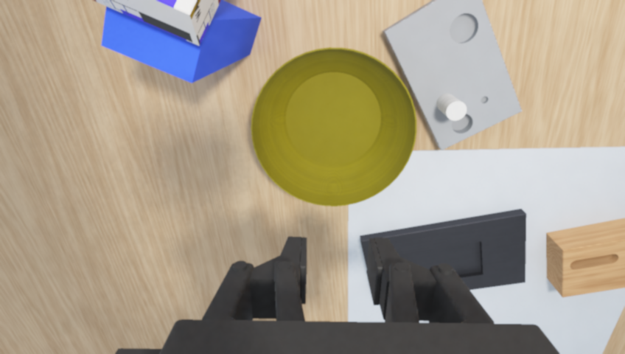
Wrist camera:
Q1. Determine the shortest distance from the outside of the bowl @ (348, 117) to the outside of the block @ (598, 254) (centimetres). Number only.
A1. 18.8

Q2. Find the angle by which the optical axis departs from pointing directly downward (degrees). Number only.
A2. 26

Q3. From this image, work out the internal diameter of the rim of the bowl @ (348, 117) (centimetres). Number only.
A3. 13.0

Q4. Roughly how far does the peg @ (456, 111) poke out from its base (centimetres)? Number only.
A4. 2.9

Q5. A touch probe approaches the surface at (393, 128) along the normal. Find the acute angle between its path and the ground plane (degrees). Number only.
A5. 35

